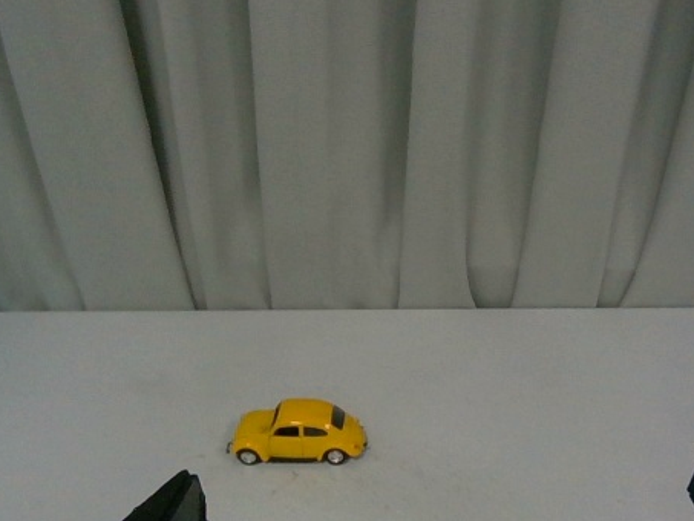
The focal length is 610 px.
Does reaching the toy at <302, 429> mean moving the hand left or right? left
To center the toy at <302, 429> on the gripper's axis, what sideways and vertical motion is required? left 61 mm, then down 217 mm
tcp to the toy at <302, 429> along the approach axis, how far 284 mm
